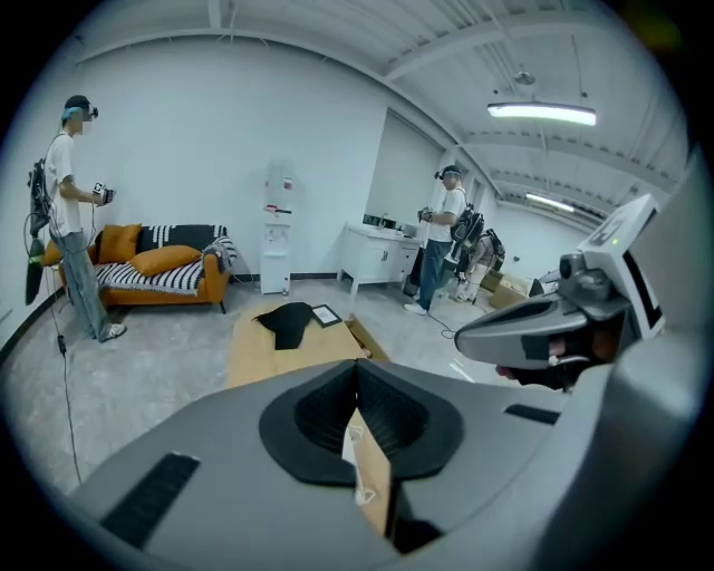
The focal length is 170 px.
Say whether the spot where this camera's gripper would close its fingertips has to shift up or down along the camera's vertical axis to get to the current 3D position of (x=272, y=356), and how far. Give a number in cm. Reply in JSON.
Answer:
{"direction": "down", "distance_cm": 21.0}

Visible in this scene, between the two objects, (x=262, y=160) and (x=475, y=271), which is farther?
(x=475, y=271)

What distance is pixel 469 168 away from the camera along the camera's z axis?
2847 mm

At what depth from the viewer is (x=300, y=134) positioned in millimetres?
1303

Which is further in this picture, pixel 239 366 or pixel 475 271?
pixel 475 271

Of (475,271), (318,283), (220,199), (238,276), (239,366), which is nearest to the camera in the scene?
(239,366)

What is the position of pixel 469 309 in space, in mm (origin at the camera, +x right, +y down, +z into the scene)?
(1745, 438, 2290)

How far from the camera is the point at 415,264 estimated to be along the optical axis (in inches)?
90.14

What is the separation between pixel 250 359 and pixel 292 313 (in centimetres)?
26.0

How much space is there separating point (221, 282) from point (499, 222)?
6.345 metres

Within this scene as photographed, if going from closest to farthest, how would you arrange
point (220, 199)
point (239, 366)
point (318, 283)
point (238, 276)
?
point (239, 366) < point (220, 199) < point (238, 276) < point (318, 283)

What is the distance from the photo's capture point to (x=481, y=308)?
2.422m

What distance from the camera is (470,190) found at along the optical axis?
3.024m

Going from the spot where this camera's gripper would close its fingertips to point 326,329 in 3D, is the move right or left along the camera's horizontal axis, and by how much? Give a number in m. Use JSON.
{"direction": "left", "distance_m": 0.138}

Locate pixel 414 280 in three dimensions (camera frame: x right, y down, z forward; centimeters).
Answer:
(84.7, -1.0, 235.4)

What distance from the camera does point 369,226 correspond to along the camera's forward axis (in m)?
2.138

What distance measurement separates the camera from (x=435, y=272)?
166.2cm

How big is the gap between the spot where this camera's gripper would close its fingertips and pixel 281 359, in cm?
53.8

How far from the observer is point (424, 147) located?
2.210 metres

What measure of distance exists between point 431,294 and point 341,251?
1.191 m

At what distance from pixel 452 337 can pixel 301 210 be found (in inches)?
81.35

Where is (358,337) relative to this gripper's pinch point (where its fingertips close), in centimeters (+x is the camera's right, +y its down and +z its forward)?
(0.7, 24.1, 74.2)

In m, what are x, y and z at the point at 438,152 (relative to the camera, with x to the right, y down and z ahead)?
(1.492, -2.320, 2.401)

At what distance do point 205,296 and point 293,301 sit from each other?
2.531 feet

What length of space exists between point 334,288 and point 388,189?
63.15 inches

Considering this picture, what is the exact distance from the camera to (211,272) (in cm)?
96.5
